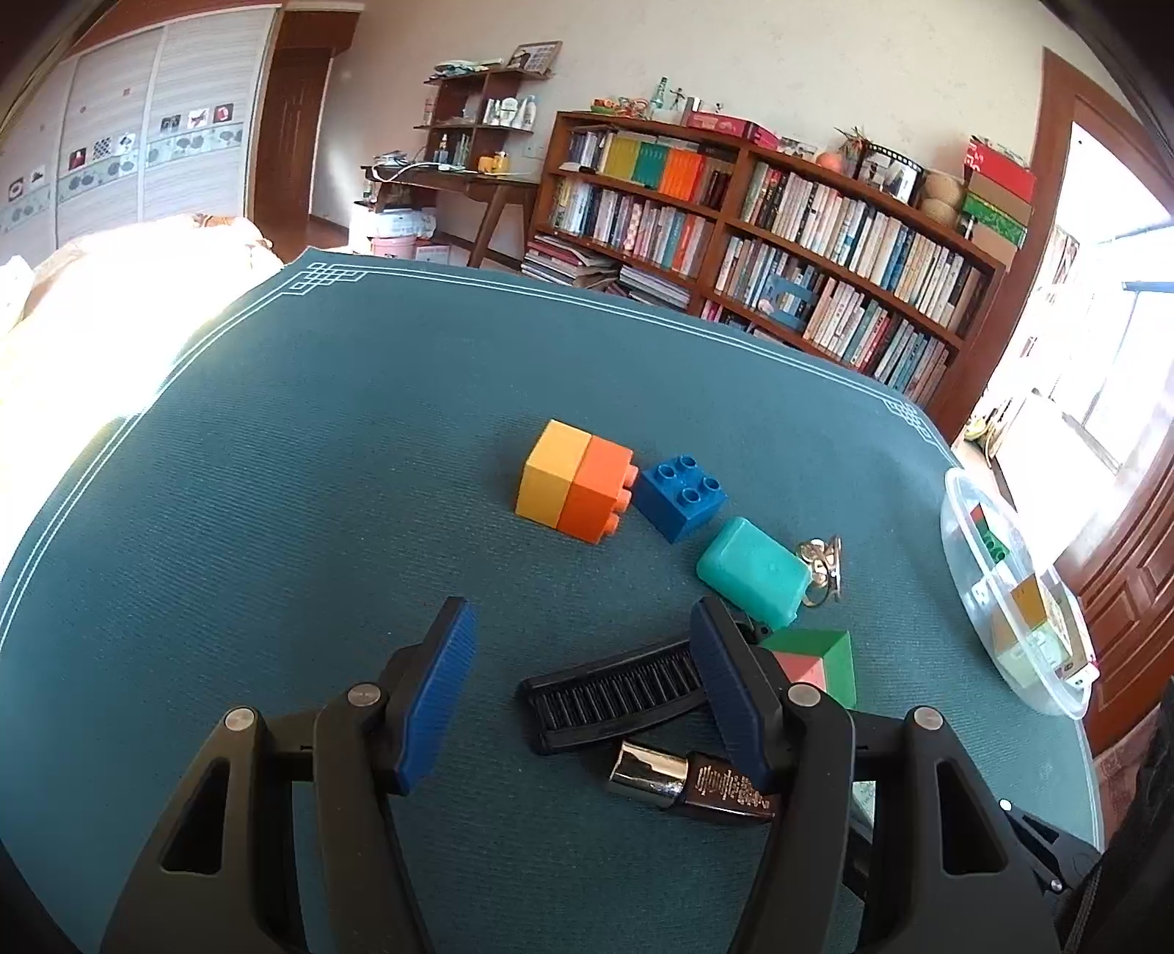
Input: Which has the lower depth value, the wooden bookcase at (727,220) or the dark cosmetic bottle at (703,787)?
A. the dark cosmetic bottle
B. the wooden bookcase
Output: A.
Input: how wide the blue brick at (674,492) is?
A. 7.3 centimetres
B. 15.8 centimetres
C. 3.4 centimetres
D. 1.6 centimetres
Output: C.
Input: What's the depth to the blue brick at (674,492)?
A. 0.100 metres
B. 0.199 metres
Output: B.
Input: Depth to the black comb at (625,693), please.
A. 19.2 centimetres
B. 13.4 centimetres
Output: B.
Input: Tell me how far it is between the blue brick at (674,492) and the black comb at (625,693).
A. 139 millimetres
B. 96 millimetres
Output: B.
